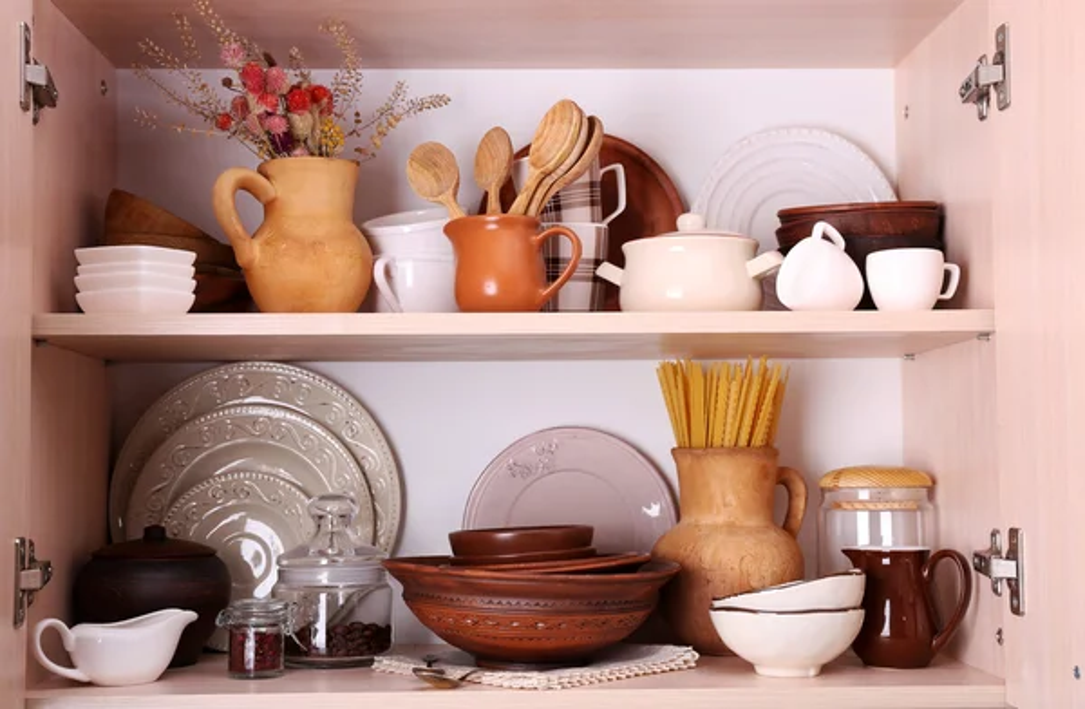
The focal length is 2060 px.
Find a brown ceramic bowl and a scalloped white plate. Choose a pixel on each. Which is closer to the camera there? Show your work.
Brown ceramic bowl: at (528, 608), depth ≈ 188.7 cm
Scalloped white plate: at (787, 179), depth ≈ 219.4 cm
Compare the depths: 188.7 < 219.4
Closer: brown ceramic bowl
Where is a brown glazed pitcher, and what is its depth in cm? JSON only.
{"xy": [727, 536], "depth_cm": 200.7}
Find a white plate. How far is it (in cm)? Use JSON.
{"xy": [279, 395], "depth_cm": 214.9}
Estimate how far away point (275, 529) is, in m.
2.131
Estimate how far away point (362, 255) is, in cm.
198.9
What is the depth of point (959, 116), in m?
2.001
